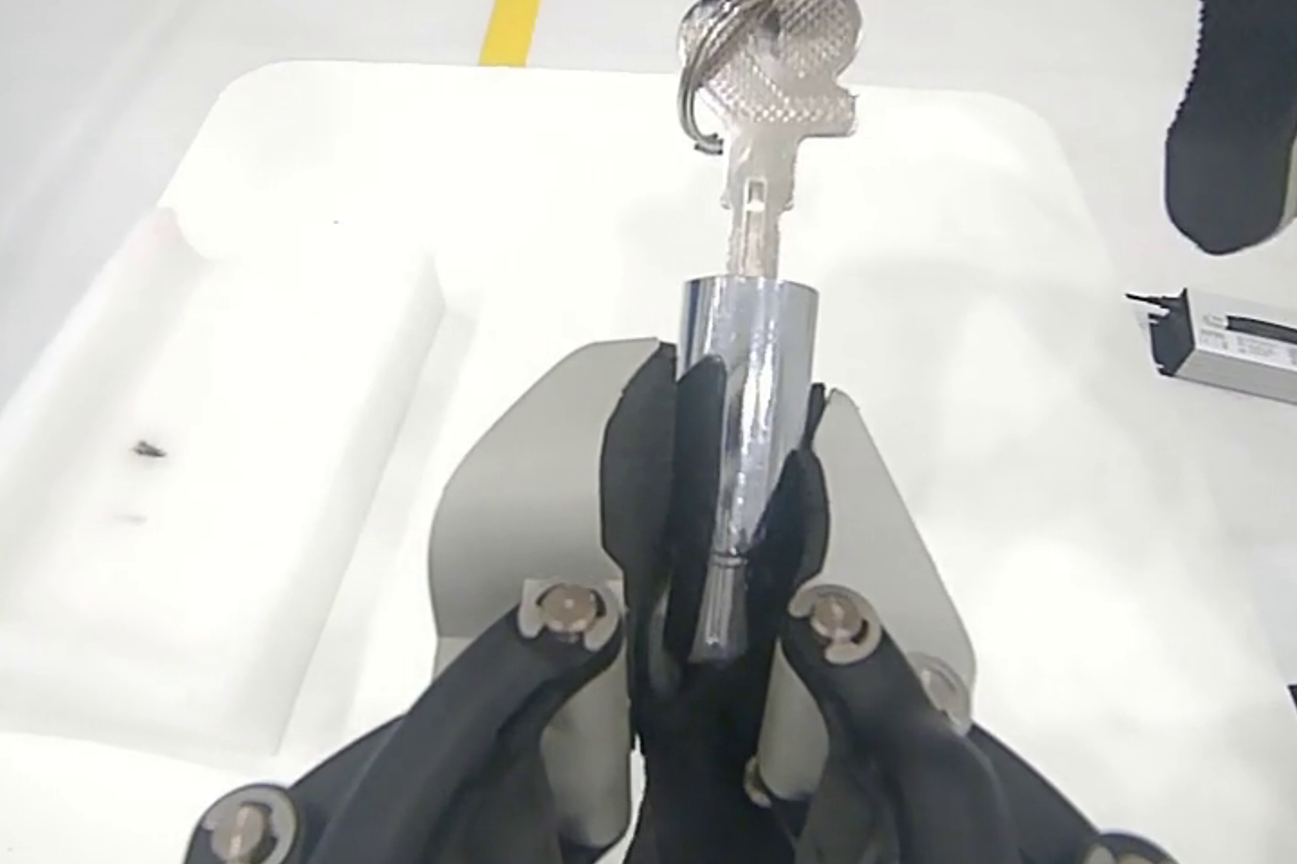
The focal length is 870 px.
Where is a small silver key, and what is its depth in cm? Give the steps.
Location: (772, 29)
Opposite edges: (678, 107), (853, 112)
Size in pixels = √((853 − 678)² + (112 − 107)²) = 175 px
Actual size ≈ 2.5 cm
Depth = focal length × actual size ÷ size in pixels = 870 × 2.5 ÷ 175 = 12.4 cm
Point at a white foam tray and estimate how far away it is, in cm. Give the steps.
Location: (132, 565)
Opposite edges: (8, 409), (351, 542)
Size in pixels = √((351 − 8)² + (542 − 409)²) = 368 px
Actual size ≈ 16.7 cm
Depth = focal length × actual size ÷ size in pixels = 870 × 16.7 ÷ 368 = 39.5 cm
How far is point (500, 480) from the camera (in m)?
0.096
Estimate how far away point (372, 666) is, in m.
0.365
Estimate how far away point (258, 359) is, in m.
0.447
